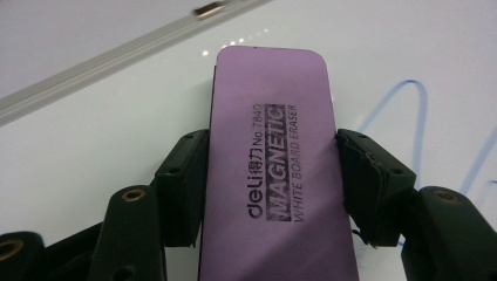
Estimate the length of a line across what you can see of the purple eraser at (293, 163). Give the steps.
True size: about 4.4 cm
Edge pixels: (209, 163), (339, 163)
Size in pixels = 339 - 209 = 130 px
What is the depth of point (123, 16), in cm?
18.4
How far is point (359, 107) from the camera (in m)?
0.140
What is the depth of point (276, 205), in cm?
8.0
